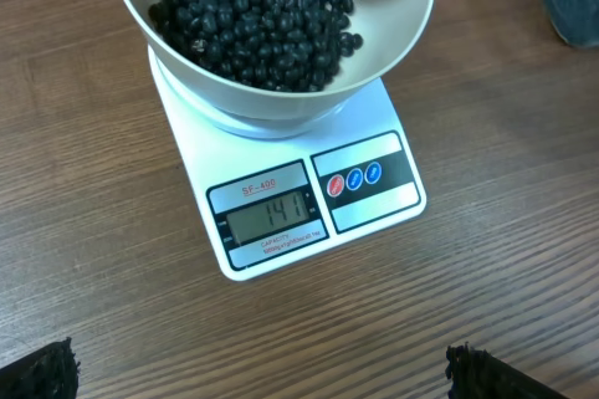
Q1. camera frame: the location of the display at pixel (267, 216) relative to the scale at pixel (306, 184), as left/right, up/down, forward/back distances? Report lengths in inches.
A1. left: 1.0 / down: 0.8 / back: 0.2

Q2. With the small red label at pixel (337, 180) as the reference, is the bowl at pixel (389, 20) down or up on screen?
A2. up

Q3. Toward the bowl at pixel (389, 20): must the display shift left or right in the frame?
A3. right

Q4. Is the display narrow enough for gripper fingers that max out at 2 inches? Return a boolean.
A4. True

